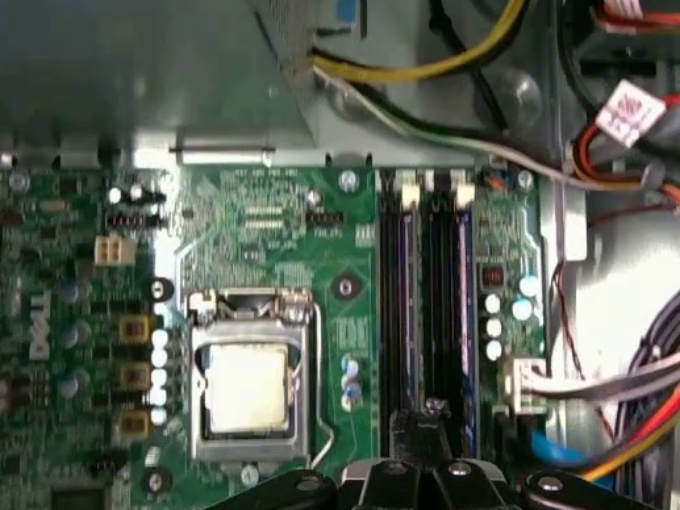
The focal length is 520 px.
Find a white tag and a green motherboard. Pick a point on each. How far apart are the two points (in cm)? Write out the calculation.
White tag: at (630, 111), depth ≈ 14.4 cm
Green motherboard: at (107, 278), depth ≈ 20.8 cm
Gap in the image plane ≈ 18.7 cm
Depth gap = 20.8 − 14.4 = 6.4 cm
Straight-line distance = √(gap in the image plane² + depth gap²) = √(18.7² + 6.4²) = 19.8 cm
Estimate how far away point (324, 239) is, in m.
0.21
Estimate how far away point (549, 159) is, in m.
0.21
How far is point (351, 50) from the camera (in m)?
0.23
